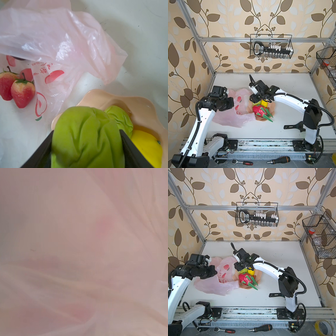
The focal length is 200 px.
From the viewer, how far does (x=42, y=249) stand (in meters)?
0.30

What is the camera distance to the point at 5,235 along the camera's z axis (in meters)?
0.30

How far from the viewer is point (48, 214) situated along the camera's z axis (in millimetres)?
299

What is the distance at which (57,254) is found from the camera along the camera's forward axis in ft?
0.98

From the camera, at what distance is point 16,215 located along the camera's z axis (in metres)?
0.30
